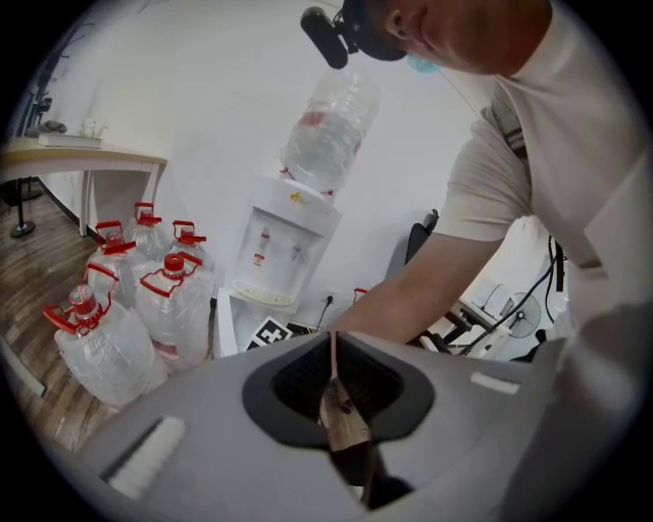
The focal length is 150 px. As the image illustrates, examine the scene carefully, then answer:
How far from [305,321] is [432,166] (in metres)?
1.265

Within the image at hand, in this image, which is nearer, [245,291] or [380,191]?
[245,291]

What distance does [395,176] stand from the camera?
73.7cm

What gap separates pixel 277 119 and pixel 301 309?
3.374ft

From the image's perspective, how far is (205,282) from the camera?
0.468 metres

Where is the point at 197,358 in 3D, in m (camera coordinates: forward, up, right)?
(0.463, -0.411, -0.546)

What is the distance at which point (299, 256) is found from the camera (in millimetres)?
526

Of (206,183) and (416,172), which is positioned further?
(416,172)

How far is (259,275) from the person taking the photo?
536mm

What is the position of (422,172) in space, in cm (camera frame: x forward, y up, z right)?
(74.7, 51.1, 54.9)

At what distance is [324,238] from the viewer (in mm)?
502

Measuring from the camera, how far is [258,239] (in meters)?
0.475

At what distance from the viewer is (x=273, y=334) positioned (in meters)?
0.282

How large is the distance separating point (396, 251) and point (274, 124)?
0.930m

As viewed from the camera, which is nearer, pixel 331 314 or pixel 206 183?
pixel 206 183

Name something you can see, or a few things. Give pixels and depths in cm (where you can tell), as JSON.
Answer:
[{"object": "upturned bottle", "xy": [329, 124], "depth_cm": 39.7}, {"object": "white water dispenser", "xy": [278, 252]}]

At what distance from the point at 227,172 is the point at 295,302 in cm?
65.7

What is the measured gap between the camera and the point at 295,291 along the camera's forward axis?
0.569 metres
